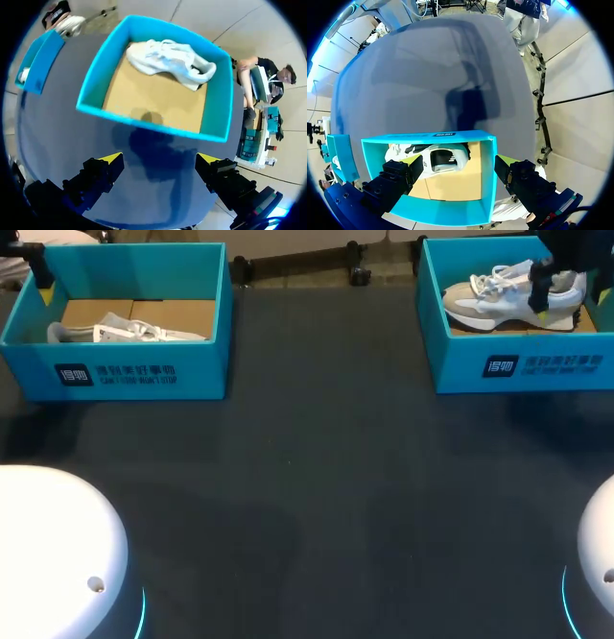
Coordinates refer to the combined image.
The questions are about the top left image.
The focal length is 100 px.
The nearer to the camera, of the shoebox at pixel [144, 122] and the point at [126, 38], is the shoebox at pixel [144, 122].
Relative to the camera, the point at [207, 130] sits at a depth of 317 millimetres.
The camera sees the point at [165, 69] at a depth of 275 millimetres.
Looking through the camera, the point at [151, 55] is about 243 millimetres away.
